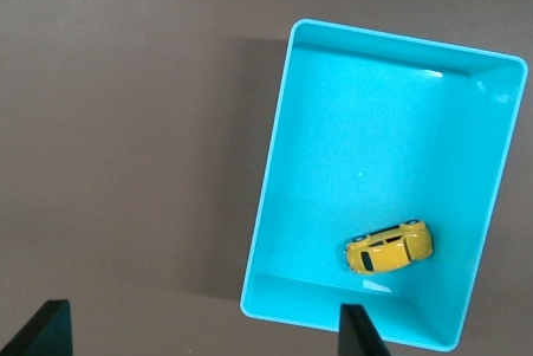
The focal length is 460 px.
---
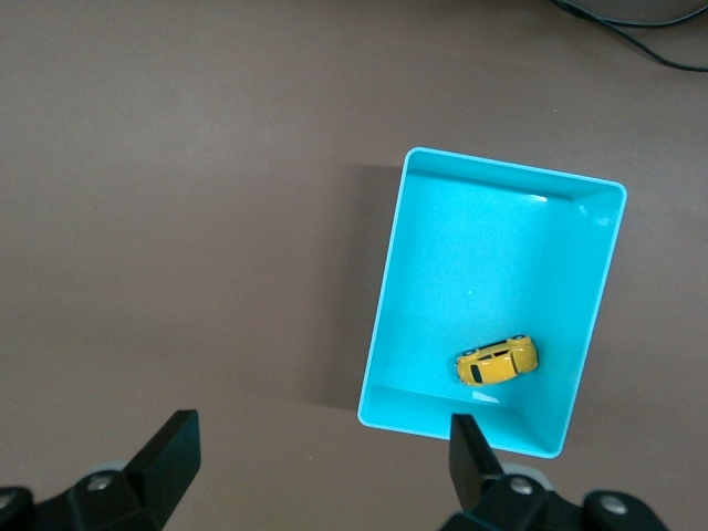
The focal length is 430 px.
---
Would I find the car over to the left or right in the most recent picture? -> right
